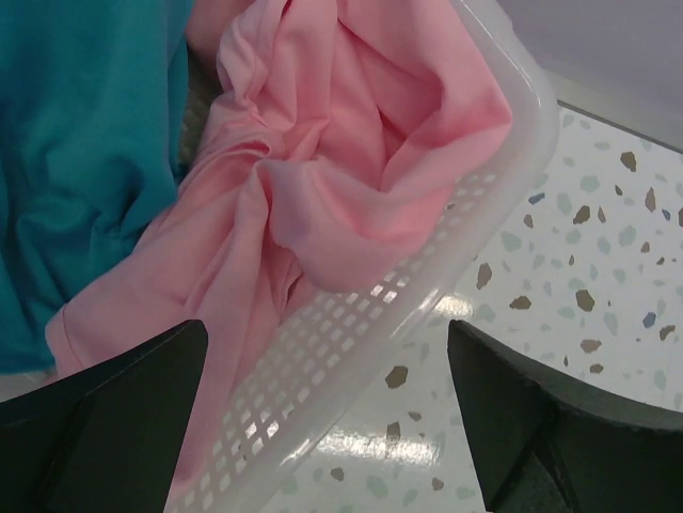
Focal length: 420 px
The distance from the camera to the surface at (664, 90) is 0.338 meters.
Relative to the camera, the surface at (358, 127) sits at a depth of 0.266 meters.
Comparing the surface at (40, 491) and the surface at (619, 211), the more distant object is the surface at (619, 211).
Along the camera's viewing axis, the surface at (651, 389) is 0.359 meters out.
